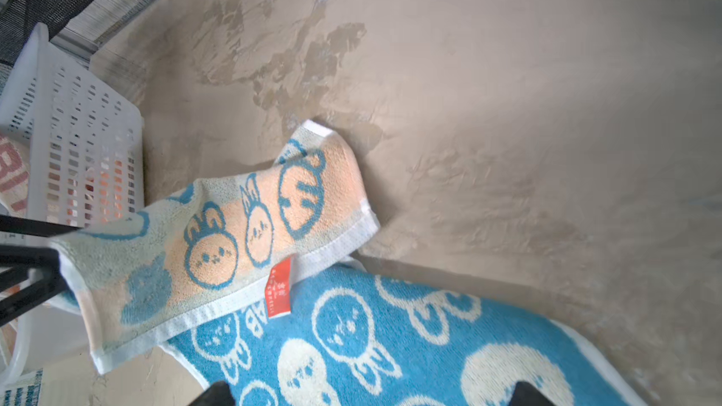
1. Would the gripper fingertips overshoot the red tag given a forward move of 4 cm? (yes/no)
No
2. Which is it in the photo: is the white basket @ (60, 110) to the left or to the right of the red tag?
Left
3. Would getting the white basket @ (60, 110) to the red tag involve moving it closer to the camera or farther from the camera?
Closer
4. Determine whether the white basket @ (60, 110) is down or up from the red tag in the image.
Up
